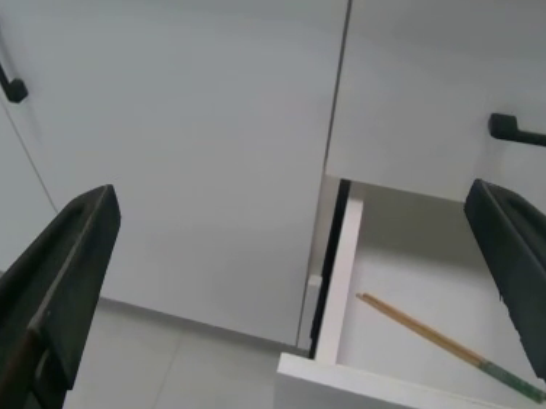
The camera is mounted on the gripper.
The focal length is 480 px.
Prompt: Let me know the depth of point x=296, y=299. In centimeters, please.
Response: That's 64.0 centimeters.

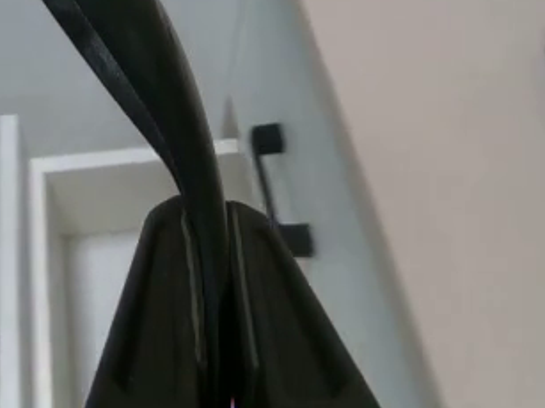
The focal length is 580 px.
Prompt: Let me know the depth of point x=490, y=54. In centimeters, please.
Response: That's 26.7 centimeters.

